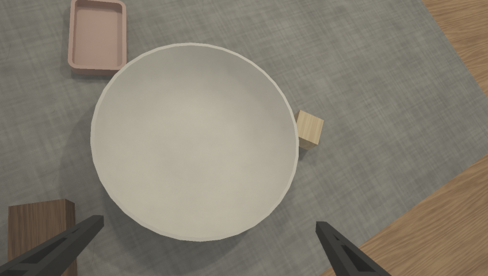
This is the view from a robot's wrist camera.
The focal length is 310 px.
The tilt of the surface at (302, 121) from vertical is 90°.
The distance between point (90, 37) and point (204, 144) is 6 in.
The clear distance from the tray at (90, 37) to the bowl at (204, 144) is 1 in.
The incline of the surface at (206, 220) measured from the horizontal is 43°.
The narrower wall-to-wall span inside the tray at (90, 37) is 2 in.
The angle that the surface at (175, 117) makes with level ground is 0°.
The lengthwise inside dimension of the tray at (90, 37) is 3 in.
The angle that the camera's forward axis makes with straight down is 24°.
